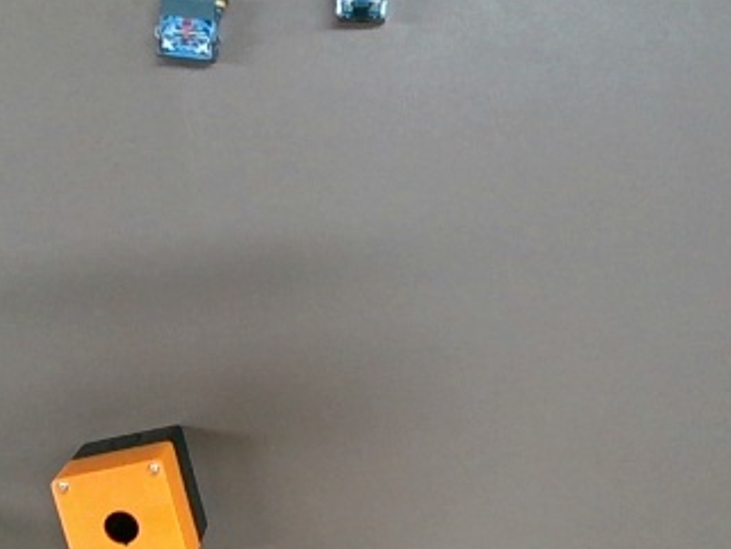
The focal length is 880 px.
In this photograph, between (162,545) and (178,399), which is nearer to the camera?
(162,545)

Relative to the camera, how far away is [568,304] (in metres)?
0.582

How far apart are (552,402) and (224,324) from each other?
22.5cm

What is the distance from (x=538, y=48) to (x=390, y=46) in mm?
93

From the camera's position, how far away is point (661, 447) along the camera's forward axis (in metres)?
0.600

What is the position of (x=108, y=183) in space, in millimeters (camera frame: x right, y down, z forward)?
(-167, -59, 567)

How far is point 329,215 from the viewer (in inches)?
22.47

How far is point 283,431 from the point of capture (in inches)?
23.48

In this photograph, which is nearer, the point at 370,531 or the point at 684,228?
the point at 684,228

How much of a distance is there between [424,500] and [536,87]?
285mm

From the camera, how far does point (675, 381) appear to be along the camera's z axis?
0.592 metres

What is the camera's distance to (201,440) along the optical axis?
598mm

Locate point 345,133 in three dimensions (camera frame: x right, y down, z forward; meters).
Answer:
(-0.013, -0.090, 0.561)

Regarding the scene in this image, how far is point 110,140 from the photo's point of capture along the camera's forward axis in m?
0.561

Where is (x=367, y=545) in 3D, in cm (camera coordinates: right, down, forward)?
(0.1, 18.8, 61.2)

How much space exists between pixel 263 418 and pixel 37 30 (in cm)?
28.9

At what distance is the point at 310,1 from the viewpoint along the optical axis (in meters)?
0.547

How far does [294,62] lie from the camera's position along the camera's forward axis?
0.553 metres

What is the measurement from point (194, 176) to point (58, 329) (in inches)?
5.46

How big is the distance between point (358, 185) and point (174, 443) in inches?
8.09
